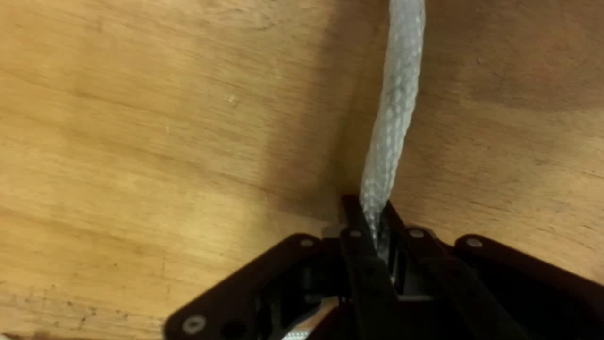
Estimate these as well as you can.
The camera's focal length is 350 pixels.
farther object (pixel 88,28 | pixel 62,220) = pixel 62,220
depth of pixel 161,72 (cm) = 15.2
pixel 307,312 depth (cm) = 12.1
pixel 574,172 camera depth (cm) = 17.0
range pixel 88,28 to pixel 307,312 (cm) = 14.5
